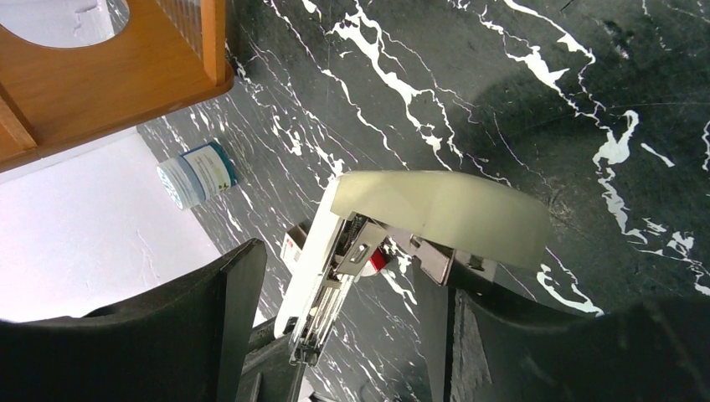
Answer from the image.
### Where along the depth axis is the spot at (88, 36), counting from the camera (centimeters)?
I'd say 55.2 cm.

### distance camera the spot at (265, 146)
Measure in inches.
That's 13.8 in.

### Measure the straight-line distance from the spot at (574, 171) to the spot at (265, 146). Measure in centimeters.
Straight line: 27.3 cm.

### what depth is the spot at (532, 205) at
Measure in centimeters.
Around 8.4 cm.

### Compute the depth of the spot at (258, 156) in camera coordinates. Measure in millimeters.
Roughly 372 mm from the viewpoint.

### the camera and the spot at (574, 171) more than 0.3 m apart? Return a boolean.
false

